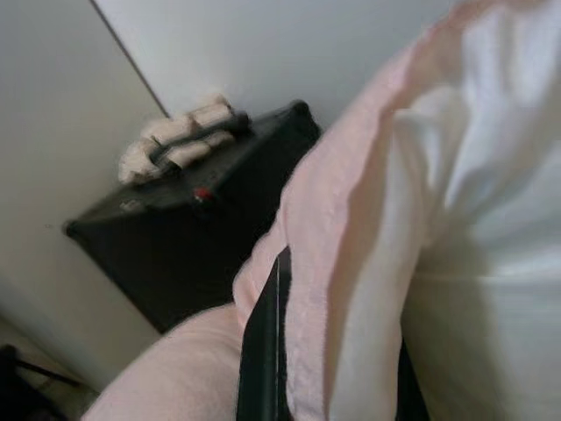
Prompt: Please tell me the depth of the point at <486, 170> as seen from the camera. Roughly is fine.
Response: Around 7 centimeters

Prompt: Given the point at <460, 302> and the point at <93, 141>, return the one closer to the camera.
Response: The point at <460, 302>

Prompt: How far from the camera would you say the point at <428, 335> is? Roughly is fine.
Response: Around 8 centimeters

